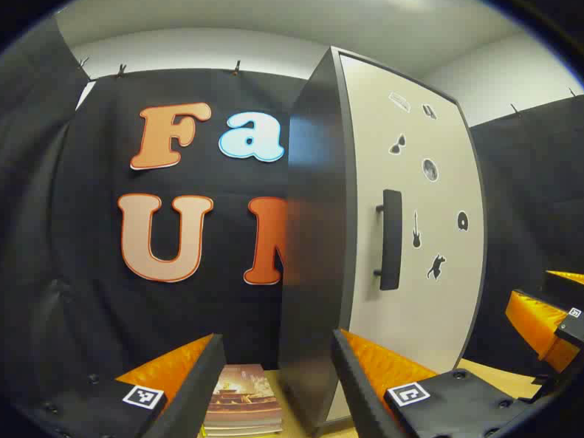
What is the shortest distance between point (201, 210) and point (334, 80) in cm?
56.1

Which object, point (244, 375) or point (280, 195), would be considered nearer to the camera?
point (244, 375)

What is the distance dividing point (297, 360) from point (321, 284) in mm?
243

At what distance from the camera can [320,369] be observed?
1.086 feet

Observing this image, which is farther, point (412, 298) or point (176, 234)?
point (176, 234)

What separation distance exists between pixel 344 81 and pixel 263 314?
75.1 centimetres

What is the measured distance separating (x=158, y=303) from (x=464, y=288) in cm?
84.5

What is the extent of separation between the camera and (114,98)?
2.201 feet

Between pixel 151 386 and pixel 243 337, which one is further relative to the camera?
pixel 243 337

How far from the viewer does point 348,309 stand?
306mm

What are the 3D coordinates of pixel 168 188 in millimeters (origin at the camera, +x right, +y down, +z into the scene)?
(-398, -116, 699)

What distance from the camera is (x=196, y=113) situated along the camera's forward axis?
2.537 feet

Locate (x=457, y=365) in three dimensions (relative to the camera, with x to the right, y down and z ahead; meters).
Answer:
(0.406, 0.386, 0.356)

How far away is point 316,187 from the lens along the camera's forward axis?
1.465ft

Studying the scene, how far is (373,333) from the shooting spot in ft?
1.009

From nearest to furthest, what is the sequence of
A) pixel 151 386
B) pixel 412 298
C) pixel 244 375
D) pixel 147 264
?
pixel 151 386
pixel 412 298
pixel 244 375
pixel 147 264

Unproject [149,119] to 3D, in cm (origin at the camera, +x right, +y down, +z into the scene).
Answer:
(-52.9, -43.8, 71.2)

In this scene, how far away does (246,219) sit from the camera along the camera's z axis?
749 mm

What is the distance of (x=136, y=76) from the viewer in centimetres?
71.6

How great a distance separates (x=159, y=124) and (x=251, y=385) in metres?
0.993

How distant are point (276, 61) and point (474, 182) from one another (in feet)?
3.440

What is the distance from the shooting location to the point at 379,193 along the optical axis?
13.02 inches

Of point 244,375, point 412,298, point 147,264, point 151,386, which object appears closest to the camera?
point 151,386
